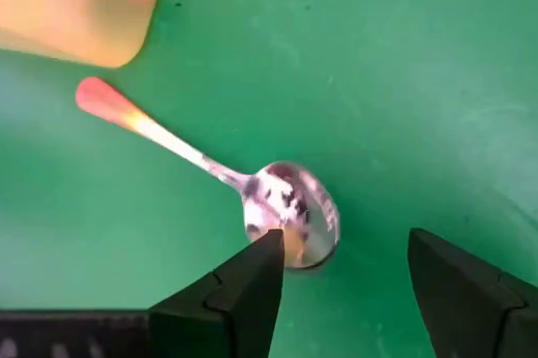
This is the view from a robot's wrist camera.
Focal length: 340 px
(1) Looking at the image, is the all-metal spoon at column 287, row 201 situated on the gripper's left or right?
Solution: Left
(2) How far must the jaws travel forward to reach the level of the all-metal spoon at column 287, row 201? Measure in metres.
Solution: About 0.015 m
